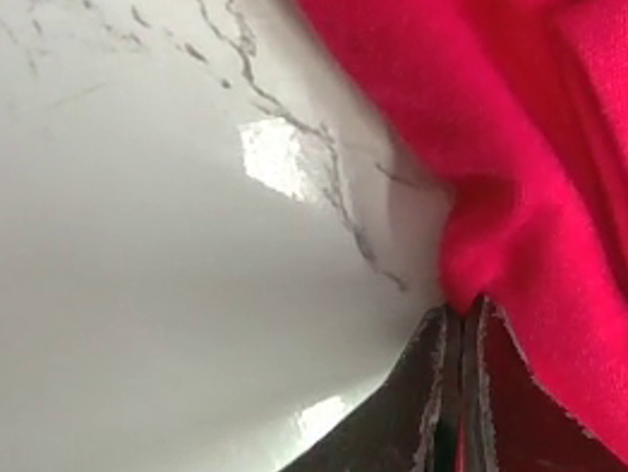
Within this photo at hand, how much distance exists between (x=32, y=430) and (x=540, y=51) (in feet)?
0.289

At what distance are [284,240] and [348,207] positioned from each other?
0.035 feet

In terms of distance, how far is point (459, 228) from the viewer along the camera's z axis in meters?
0.142

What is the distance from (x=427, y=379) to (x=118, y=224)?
4.7cm

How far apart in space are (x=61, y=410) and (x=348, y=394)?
4.2 cm

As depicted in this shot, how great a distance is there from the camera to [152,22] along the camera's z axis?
4.83 inches

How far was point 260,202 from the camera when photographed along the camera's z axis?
134 mm

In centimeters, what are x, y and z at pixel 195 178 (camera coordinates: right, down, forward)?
(-1.5, -0.8, 13.0)

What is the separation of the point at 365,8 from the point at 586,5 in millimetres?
33

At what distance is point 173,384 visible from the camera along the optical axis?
138 mm

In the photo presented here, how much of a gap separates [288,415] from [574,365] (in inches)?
1.80

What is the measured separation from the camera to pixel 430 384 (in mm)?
107

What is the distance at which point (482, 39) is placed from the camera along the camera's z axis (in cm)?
13.4

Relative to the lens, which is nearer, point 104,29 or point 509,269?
point 104,29

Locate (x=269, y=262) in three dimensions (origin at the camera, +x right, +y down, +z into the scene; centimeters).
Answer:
(-0.6, 0.4, 13.7)

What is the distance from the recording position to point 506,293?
14.5 cm

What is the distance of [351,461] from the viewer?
0.282ft

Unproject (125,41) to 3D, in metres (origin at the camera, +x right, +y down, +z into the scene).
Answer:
(-0.023, -0.024, 0.122)

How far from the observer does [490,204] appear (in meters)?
0.140
